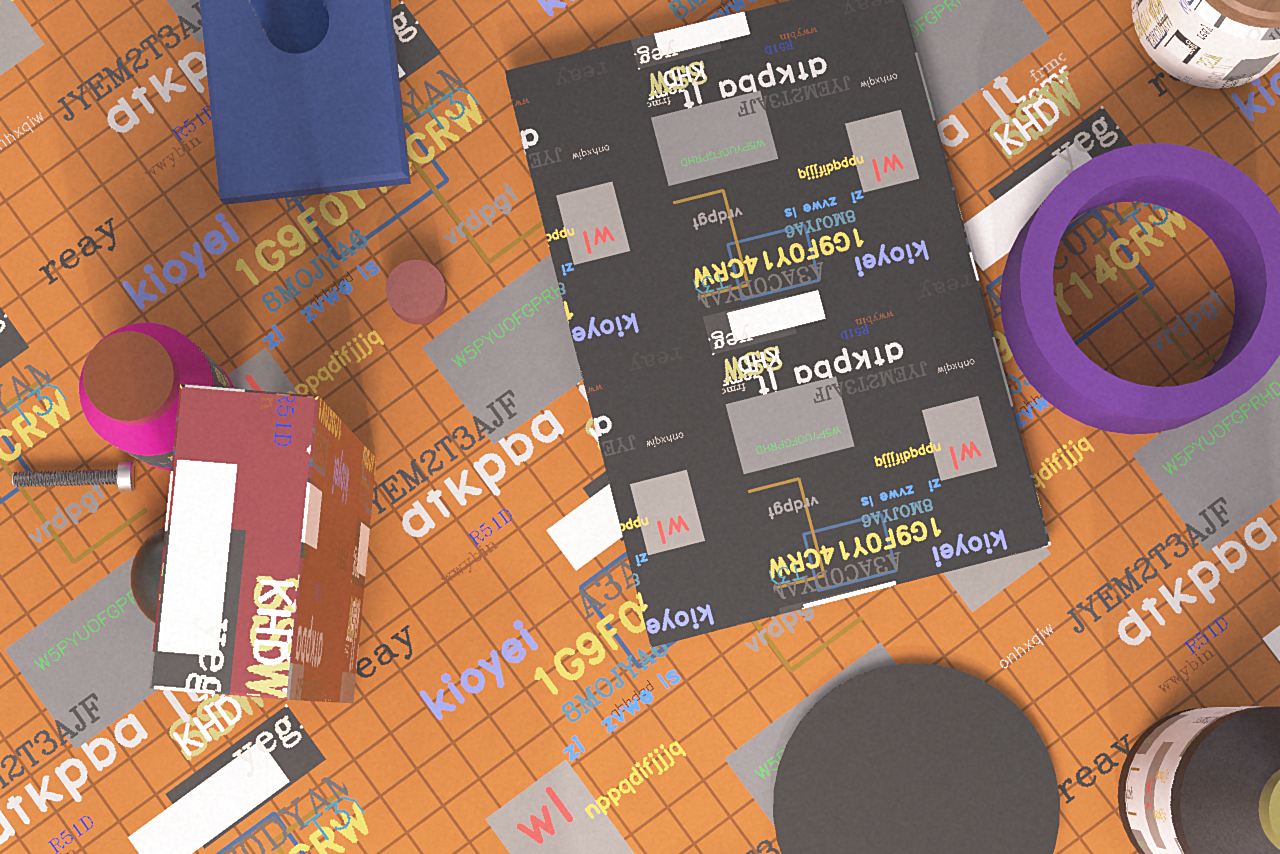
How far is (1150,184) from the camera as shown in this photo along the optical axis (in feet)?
3.11

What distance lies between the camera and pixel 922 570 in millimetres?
951

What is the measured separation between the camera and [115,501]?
0.96 metres

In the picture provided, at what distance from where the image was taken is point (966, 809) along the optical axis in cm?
94.9

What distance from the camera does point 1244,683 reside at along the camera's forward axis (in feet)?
3.15

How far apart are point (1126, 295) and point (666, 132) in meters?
0.18

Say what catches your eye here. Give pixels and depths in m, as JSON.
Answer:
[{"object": "bolt", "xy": [81, 477], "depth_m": 0.955}, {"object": "box", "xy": [263, 548], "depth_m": 0.770}]

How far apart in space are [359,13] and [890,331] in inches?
9.00

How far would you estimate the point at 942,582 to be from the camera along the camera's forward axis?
962mm

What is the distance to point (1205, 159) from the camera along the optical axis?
3.055 feet

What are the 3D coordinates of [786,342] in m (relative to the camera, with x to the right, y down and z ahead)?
(0.054, -0.031, 0.959)

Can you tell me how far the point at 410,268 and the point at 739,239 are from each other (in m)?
0.12

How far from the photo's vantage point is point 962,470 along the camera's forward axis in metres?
0.95

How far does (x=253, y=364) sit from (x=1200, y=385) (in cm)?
34.4

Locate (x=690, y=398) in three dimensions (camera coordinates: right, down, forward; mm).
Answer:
(18, -10, 957)
